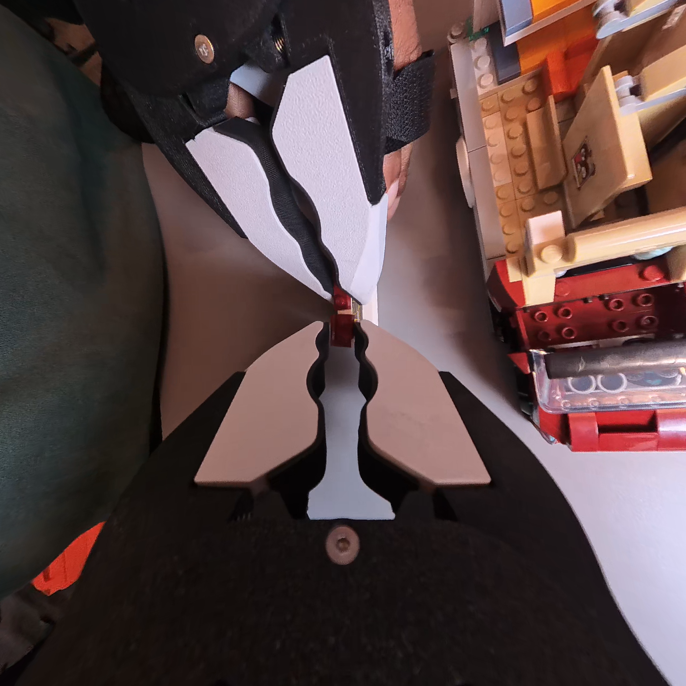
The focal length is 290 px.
camera-to-point [429, 82] distance: 3.8 in
camera-to-point [437, 500] distance: 2.5 in
point [51, 424] range from camera: 6.7 in
depth to point [170, 172]: 9.2 in
est. distance point [170, 172] to point [51, 424]: 7.9 in
real distance point [437, 500] to point [74, 512]: 10.1 in
measured distance point [521, 396] to point [320, 423]: 3.8 in
closest to lens, point [320, 423] or point [521, 396]: point [320, 423]
